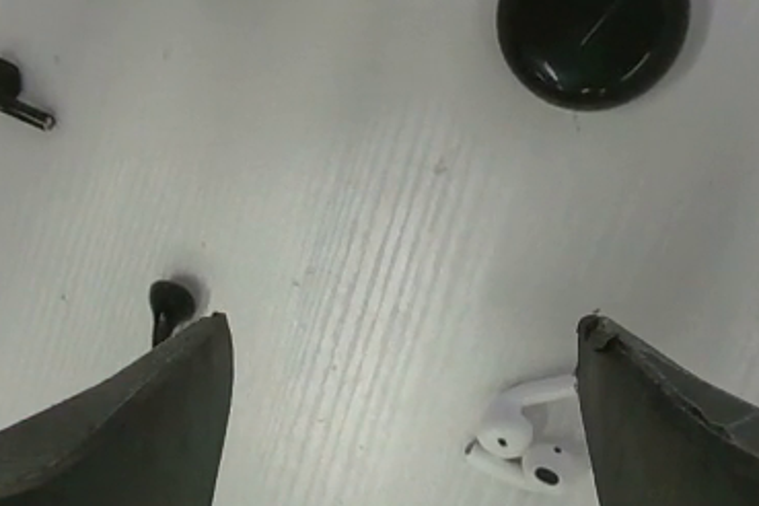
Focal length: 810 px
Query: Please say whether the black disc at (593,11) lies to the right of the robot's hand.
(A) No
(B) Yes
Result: B
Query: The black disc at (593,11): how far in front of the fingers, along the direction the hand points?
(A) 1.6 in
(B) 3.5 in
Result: B
